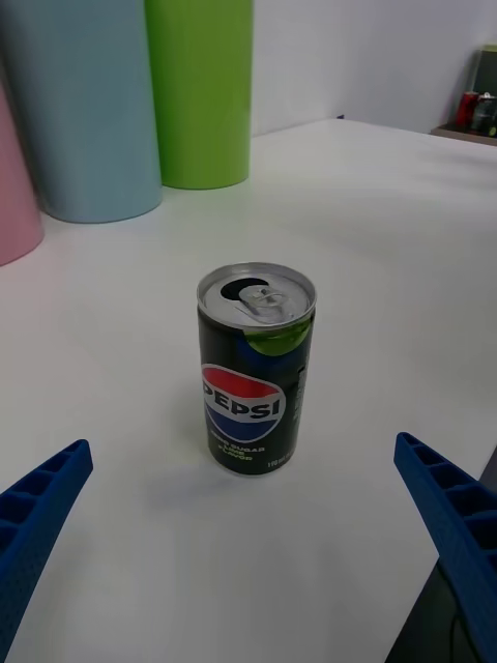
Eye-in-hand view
the surface at (265, 459) distance to camera ... 212 mm
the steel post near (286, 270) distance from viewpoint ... no steel post in view
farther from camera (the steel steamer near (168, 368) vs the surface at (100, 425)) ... not in the image
